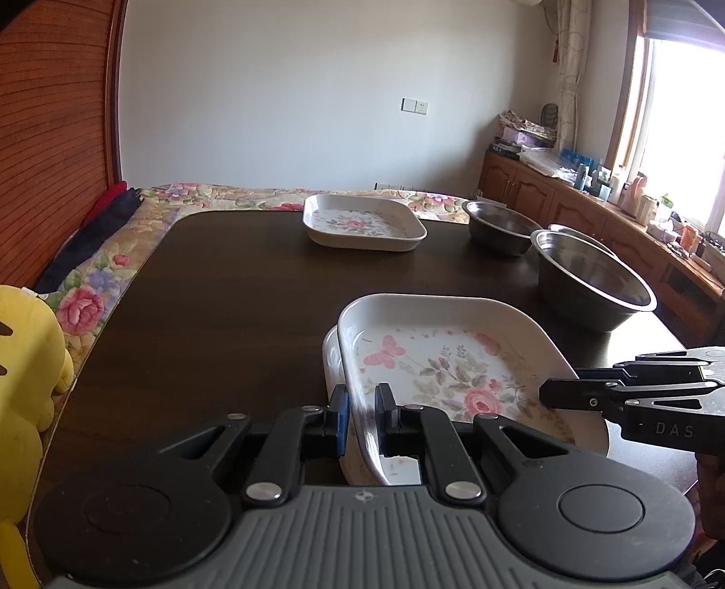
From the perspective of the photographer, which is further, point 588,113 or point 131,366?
point 588,113

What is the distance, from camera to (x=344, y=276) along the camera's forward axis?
327 mm

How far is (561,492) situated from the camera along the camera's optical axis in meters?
0.054

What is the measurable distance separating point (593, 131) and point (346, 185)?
166.8 centimetres

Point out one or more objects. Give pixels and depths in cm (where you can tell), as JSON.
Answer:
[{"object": "cluttered wooden cabinet", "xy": [566, 199], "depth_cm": 146.9}, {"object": "dark wooden table", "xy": [226, 295], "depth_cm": 27.6}, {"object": "floral bedspread", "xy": [99, 290], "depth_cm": 55.9}, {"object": "top floral plate", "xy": [453, 362], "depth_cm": 20.6}, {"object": "yellow plush toy", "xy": [22, 362]}]

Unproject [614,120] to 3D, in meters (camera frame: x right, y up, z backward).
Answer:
(1.446, 1.153, -1.341)

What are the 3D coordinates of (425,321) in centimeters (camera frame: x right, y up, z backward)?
(3.8, -0.3, -22.7)

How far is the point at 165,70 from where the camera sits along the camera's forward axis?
1332mm

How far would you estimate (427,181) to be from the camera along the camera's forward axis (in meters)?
2.180

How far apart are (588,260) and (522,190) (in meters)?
1.704

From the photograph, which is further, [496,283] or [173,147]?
[173,147]

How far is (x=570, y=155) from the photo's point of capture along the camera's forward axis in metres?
1.639

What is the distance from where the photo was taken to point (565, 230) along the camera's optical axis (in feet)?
1.612

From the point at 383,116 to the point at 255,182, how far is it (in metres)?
0.906

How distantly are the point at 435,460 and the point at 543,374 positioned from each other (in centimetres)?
16.4

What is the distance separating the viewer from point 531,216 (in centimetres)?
176.0

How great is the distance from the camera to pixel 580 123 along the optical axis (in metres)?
1.594

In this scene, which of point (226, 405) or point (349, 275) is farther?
point (349, 275)
